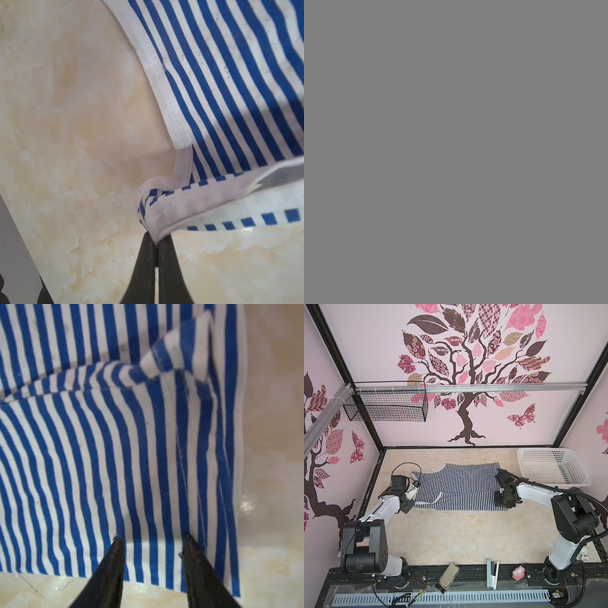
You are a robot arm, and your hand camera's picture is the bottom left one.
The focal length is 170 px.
- Estimate depth: the cloth near 48,461. [inches]
- 3.9 inches
- For alignment with the cloth near 48,461, would you move the gripper left or right?
- left
- Report the cloth near 48,461's offset above or below the gripper's aim line in the gripper's frame. [inches]
- up by 1.4 inches
